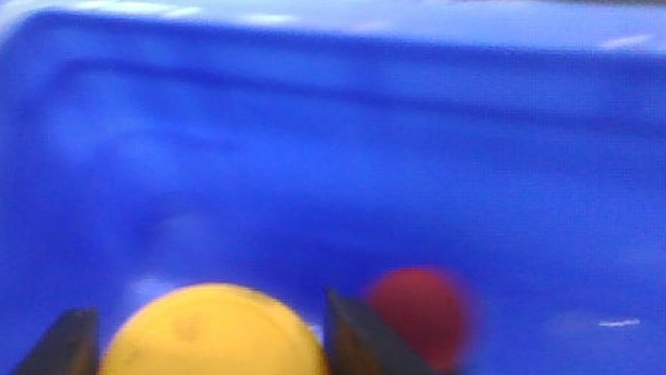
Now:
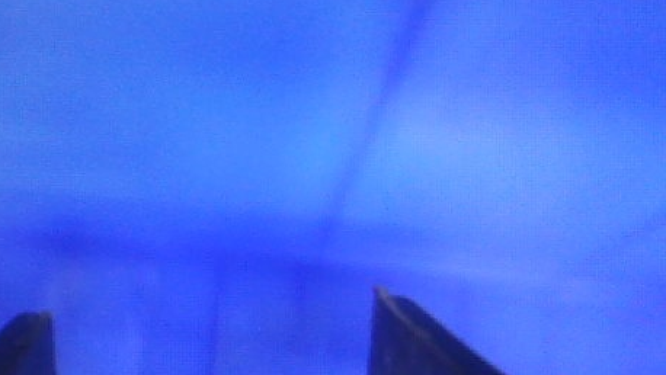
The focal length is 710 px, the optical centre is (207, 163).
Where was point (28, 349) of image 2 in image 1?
on the gripper
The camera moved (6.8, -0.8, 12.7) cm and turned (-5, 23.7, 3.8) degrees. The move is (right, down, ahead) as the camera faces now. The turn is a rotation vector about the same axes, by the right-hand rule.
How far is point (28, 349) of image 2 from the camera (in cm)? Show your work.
Same point in image 1: it moves with the camera, so can't triangulate
Depth ≈ 10.0 cm
